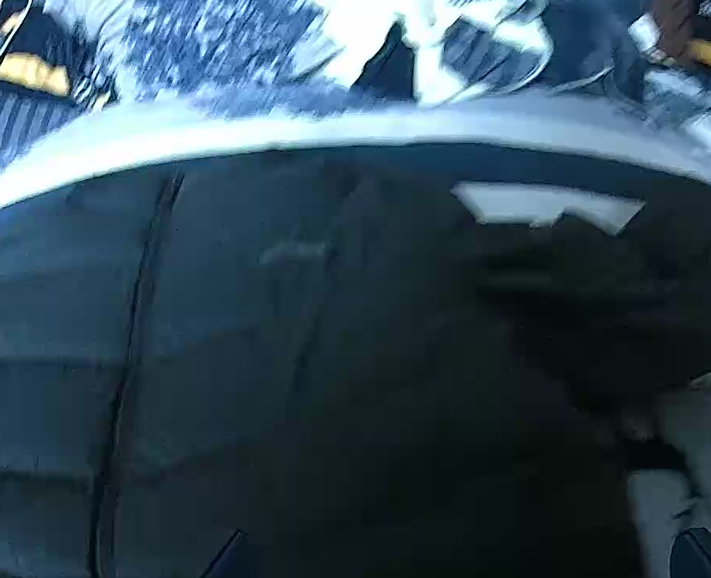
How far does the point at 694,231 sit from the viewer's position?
0.353 m

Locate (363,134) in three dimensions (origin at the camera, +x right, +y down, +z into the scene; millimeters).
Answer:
(4, -198, 599)

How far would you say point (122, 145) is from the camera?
0.726 metres

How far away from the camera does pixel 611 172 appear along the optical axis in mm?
503

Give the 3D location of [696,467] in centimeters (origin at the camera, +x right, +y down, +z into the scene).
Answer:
(23.3, 11.5, 25.6)

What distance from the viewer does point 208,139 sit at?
2.177 feet

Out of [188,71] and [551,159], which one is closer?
[551,159]

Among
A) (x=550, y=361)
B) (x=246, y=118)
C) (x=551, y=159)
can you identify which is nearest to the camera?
(x=550, y=361)

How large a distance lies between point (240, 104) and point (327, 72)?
0.470 ft

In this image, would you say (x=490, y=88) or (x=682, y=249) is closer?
(x=682, y=249)

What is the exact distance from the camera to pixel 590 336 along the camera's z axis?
0.299 metres

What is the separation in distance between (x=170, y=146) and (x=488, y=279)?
56.0 cm

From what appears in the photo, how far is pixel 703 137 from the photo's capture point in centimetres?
56.3

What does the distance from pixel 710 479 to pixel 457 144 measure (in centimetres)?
45.3

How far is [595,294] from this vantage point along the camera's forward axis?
31.4 centimetres

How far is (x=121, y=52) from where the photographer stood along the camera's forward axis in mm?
685

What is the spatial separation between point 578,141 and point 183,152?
52.9 centimetres

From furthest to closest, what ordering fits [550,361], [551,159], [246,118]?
1. [246,118]
2. [551,159]
3. [550,361]

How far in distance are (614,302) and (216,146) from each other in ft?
1.786

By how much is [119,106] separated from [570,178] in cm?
74.3

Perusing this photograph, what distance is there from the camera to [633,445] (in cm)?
27.5

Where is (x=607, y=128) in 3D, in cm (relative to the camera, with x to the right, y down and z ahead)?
(32.6, -23.8, 57.7)

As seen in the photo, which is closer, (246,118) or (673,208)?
(673,208)
